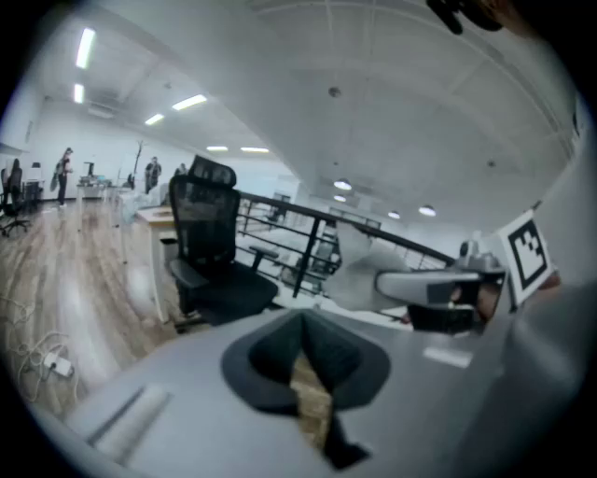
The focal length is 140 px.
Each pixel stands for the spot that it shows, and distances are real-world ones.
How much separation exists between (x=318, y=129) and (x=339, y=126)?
1.720 feet

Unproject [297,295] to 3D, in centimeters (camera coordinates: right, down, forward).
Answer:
(-2.0, 56.7, 135.6)

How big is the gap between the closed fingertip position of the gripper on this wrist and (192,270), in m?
0.580

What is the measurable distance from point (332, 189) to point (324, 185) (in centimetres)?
49.1

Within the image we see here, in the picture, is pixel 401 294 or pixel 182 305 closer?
pixel 401 294

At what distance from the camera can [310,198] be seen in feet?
22.508

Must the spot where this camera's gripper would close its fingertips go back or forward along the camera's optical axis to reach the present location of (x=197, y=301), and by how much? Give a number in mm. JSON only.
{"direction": "forward", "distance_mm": 431}

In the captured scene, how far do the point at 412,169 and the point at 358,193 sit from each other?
2882 mm

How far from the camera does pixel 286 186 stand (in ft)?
17.780

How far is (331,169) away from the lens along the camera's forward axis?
4.800 meters

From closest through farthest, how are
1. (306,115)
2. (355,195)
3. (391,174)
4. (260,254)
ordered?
(260,254) < (306,115) < (391,174) < (355,195)

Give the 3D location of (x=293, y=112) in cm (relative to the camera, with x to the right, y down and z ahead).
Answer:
(-11.2, -248.3, 219.6)

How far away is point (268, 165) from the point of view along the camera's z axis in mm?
5330

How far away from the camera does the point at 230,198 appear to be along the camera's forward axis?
928mm

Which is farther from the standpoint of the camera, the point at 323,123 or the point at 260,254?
the point at 323,123

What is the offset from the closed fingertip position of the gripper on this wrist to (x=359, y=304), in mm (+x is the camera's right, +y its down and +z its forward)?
(63, 24, 39)

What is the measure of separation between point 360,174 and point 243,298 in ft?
17.784

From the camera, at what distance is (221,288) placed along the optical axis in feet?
2.309

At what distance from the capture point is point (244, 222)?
2788 millimetres

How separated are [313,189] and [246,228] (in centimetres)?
465.4

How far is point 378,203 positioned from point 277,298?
685.0 cm

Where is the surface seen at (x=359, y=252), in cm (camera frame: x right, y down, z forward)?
(6.7, 1.5, 14.9)

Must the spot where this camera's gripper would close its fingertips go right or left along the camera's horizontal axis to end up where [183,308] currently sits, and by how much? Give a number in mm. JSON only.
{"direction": "left", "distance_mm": 573}

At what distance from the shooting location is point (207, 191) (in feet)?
2.477

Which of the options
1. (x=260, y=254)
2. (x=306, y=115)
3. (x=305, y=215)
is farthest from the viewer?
(x=306, y=115)

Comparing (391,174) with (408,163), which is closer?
(408,163)

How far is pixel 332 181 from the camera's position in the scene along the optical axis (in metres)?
5.740
